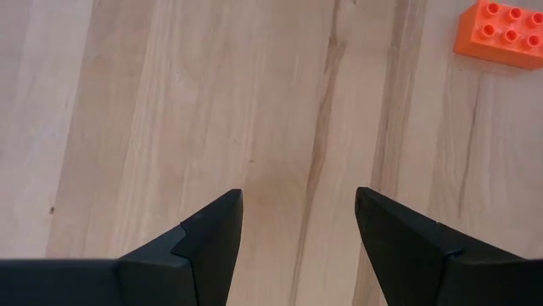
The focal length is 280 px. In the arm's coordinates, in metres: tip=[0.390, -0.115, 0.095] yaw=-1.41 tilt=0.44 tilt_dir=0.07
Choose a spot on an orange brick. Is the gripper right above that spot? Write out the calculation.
Orange brick: pixel (501, 29)
Where the gripper would land: (282, 193)
Gap right in the image ≈ 0.154 m
Gap up in the image ≈ 0.115 m
Image right, in the arm's axes = (cos(yaw), sin(yaw)) = (cos(-1.41), sin(-1.41)) = (0.160, -0.987)
Image up, in the arm's axes = (-sin(yaw), cos(yaw)) = (0.987, 0.160)
Move = gap right × image right + gap up × image up = 0.154 × (0.160, -0.987) + 0.115 × (0.987, 0.160) = (0.138, -0.134) m
Goal = tip + move = (0.390, -0.115) + (0.138, -0.134) = (0.528, -0.249) m
Length of the move = √(0.138² + (-0.134)²) = 0.192 m
Lined up (within 0.02 m)? 0.192 ≥ 0.02, so no
